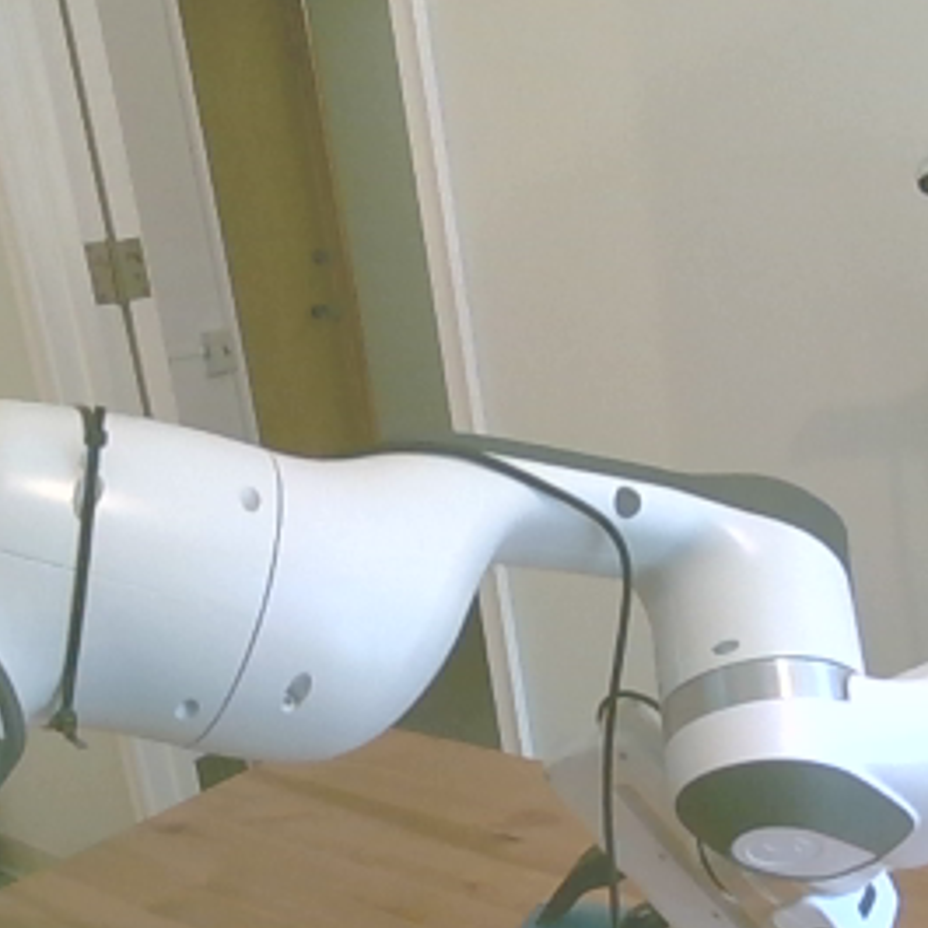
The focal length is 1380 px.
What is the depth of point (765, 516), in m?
0.62
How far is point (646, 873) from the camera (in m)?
0.75
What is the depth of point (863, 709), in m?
0.58
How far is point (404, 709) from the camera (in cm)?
47.3
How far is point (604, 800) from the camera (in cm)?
74.0
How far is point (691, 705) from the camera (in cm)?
58.6
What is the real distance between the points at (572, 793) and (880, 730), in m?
0.22
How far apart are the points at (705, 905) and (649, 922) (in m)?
0.07
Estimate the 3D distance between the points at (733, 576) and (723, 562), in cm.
0.9
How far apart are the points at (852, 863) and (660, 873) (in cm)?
17.3
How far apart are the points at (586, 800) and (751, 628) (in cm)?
19.9
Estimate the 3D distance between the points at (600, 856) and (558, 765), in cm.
6.7
